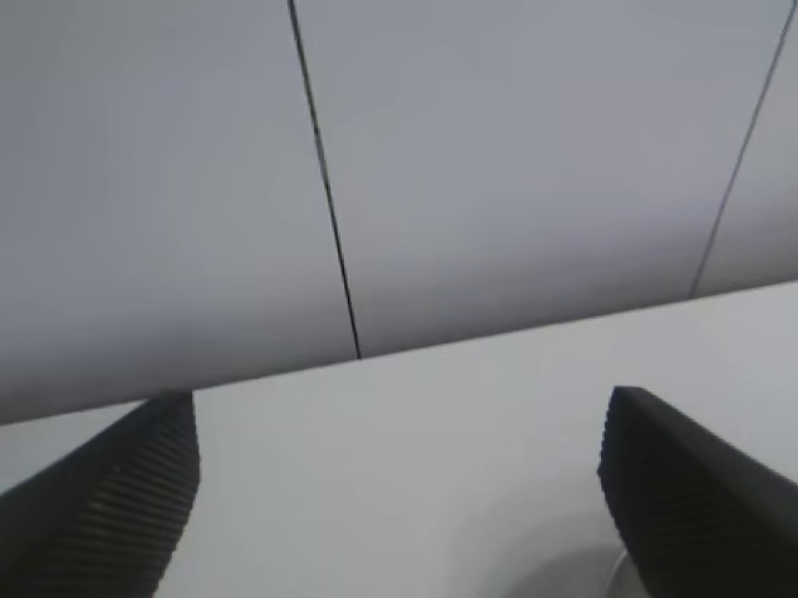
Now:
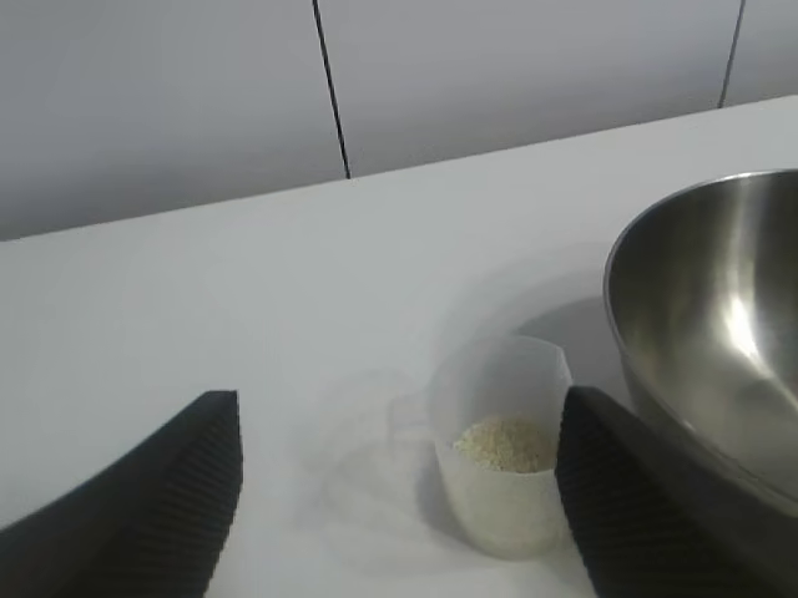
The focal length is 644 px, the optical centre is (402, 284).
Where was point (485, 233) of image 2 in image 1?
[492, 461]
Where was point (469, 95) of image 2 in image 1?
[477, 268]
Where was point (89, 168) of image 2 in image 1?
[121, 330]
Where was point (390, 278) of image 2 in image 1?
[408, 510]
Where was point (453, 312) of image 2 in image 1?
[464, 557]
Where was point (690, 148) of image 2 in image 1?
[675, 368]
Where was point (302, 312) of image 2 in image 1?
[329, 544]
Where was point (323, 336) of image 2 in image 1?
[349, 577]
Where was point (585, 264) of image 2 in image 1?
[580, 510]
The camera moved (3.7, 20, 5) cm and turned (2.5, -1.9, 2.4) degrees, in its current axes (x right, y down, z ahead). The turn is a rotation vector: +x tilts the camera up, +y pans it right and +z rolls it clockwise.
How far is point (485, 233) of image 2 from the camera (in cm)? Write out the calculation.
In image 1: (492, 461)
Lens distortion: small
Without the rotation = (492, 461) rotated by (-2.5, 1.9, -2.4) degrees = (523, 488)
Disparity in y = 488 - 233 = 255 px
Pixels from centre = 488 - 284 = 204 px
Depth = (focal length * move down - pixels from centre * move ahead) / disparity = (644 * 20 - 204 * 5) / 255 = (12880 - 1020) / 255 = 11860 / 255 = 46.5 cm
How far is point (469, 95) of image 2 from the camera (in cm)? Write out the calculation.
In image 1: (477, 268)
Lens distortion: small
Without the rotation = (477, 268) rotated by (-2.5, 1.9, -2.4) degrees = (499, 293)
Disparity in y = 293 - 95 = 198 px
Pixels from centre = 293 - 284 = 9 px
Depth = (focal length * move down - pixels from centre * move ahead) / disparity = (644 * 20 - 9 * 5) / 198 = (12880 - 45) / 198 = 12835 / 198 = 64.8 cm
